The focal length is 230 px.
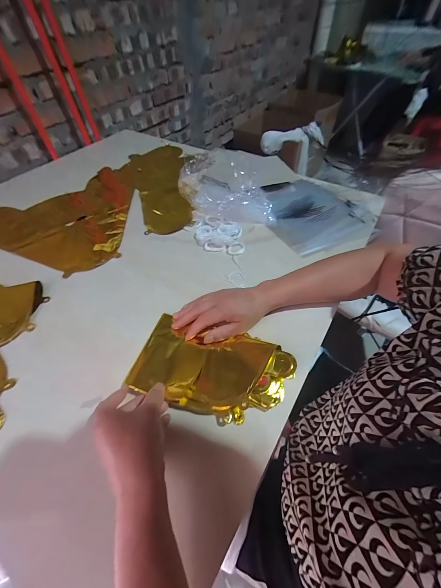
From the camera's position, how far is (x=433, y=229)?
82.0cm

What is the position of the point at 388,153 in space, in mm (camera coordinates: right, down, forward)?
(1431, -1196, 1947)

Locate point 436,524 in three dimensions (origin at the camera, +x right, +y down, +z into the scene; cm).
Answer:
(14.6, 15.6, 15.4)

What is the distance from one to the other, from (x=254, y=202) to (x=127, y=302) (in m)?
0.36

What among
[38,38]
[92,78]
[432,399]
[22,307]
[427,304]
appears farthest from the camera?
[92,78]

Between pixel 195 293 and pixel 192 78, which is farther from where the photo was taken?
pixel 192 78

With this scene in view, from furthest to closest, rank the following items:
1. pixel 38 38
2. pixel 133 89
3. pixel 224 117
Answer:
1. pixel 224 117
2. pixel 133 89
3. pixel 38 38

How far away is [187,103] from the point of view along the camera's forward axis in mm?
1250

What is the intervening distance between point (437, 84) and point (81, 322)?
281.6 cm

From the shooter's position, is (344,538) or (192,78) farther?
(192,78)

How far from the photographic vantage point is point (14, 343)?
1.248ft

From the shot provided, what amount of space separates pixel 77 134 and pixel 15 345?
85.5 centimetres

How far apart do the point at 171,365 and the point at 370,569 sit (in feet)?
0.89

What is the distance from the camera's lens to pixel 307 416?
1.207 ft

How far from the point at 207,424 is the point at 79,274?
378 millimetres

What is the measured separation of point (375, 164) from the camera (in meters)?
2.10

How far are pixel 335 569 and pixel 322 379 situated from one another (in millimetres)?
587

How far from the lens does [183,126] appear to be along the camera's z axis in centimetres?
128.9

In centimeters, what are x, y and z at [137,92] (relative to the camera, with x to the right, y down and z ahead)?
(-36.7, -89.4, 101.3)

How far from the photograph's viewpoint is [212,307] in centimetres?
35.8

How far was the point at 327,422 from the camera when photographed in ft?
1.05

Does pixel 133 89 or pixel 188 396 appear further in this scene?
pixel 133 89

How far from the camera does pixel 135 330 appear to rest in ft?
1.39
